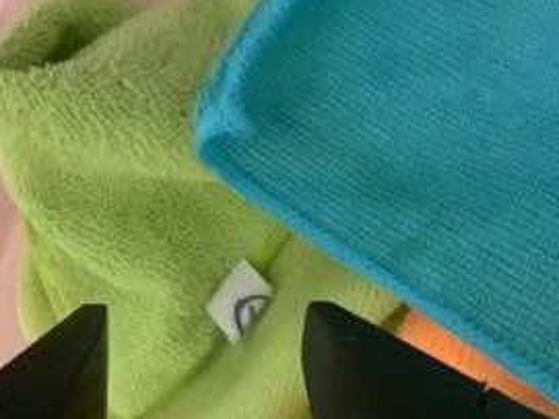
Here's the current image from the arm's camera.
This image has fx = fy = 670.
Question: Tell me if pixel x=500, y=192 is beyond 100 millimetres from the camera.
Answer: yes

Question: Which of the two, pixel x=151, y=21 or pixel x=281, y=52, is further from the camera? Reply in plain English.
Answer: My answer is pixel x=151, y=21.

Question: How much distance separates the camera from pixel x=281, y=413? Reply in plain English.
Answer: 182 millimetres or so.

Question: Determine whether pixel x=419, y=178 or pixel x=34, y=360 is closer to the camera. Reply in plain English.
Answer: Pretty sure it's pixel x=34, y=360.

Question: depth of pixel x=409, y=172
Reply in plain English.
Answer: Looks like 166 millimetres.

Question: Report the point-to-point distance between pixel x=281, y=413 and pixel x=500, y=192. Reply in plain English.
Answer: That's roughly 78 millimetres.

